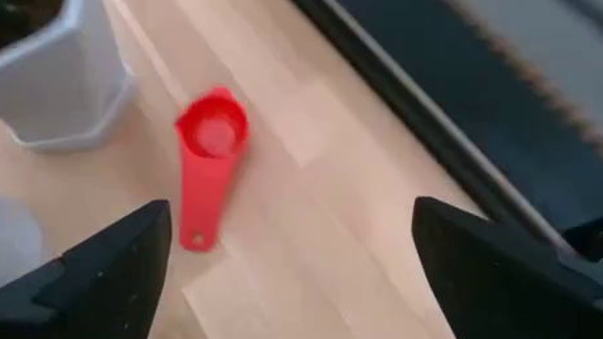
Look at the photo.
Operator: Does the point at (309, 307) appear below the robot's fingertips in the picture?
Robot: Yes.
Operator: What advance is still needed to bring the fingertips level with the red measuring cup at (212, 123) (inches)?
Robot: 10.1in.
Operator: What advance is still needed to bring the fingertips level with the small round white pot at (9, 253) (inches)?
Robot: 6.4in.
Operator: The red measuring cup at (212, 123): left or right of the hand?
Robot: Left.
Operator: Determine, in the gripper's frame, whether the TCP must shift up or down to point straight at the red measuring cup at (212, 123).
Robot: Down.
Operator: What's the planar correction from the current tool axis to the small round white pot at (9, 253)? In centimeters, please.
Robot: 18.7cm left / 12.4cm down.
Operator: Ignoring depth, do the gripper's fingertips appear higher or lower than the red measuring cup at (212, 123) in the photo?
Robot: Lower.
